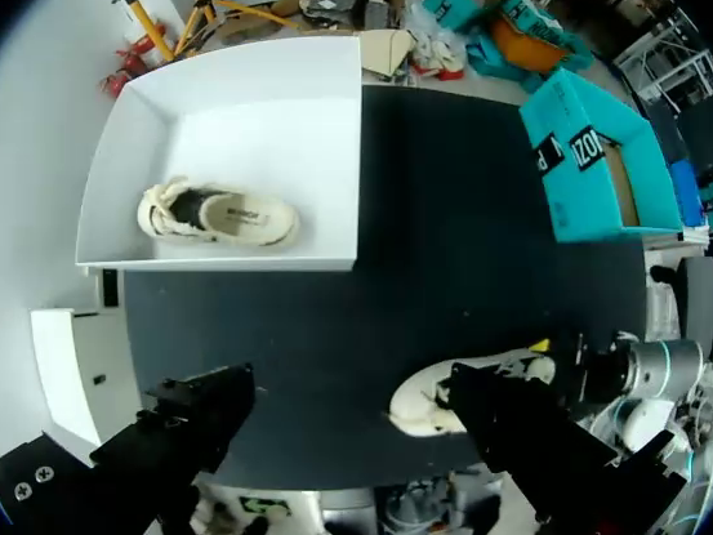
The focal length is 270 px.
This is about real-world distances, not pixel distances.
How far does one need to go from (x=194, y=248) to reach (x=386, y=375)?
34.4 cm

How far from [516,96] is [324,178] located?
5.554 feet

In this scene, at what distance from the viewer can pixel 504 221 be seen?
393mm

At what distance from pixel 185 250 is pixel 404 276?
0.335 metres

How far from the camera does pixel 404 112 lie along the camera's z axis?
398 mm

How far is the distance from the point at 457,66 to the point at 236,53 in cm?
142.0

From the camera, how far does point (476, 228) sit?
1.277 feet

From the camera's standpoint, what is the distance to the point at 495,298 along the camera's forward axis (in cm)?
38.2

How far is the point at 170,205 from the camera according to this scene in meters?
0.306

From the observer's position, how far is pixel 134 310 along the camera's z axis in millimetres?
349

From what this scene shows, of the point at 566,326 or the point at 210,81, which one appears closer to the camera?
the point at 210,81

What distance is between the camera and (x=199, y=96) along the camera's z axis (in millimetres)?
335

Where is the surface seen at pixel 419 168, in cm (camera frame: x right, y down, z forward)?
(9.7, -15.2, 39.1)

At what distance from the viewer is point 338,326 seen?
0.367m

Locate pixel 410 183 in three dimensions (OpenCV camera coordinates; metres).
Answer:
(0.081, -0.125, 0.388)

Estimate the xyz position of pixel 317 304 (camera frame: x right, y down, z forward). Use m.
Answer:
(-0.053, 0.051, 0.368)

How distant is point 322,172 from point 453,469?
1.761 ft

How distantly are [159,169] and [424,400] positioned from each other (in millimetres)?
560

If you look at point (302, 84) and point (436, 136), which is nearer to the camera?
point (302, 84)

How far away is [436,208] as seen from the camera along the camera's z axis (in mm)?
388
